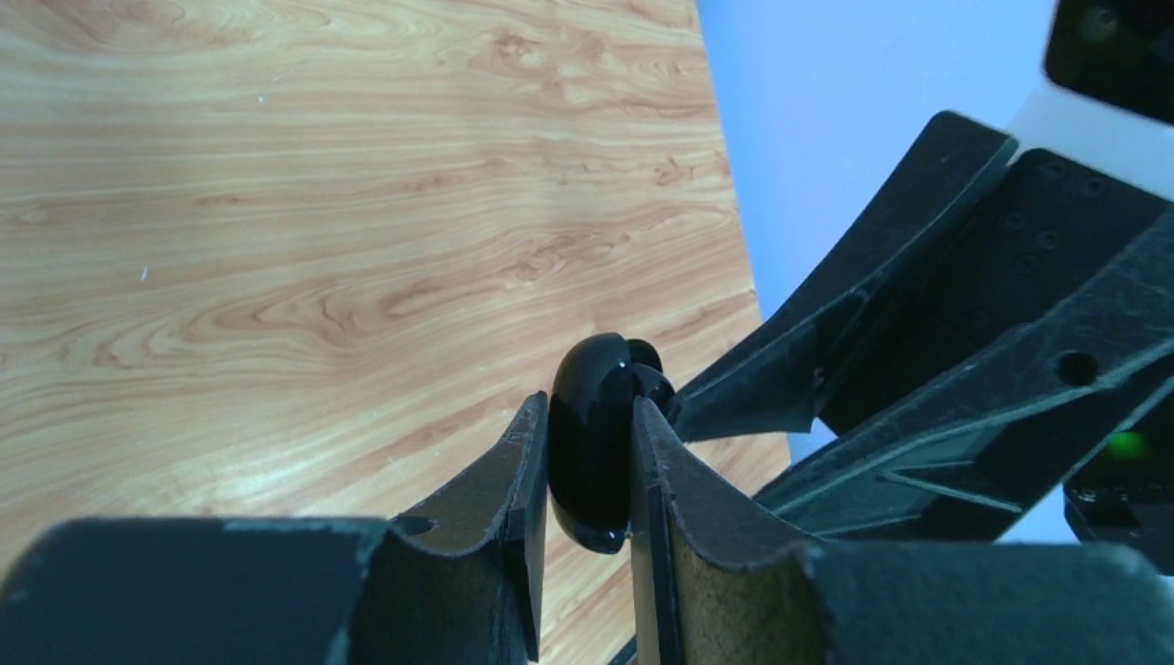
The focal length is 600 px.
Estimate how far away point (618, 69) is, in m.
0.637
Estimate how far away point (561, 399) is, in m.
0.138
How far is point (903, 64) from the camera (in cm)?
69.3
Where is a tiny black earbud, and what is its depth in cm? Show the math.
Position in the image: (609, 374)
Endpoints: (566, 531), (629, 339)
Size in the image = √((629 - 566)² + (531 - 339)²) = 202 px
Physical size ≈ 4.8 cm
Depth = focal length · physical size / size in the image = 600 · 4.8 / 202 = 14.3 cm
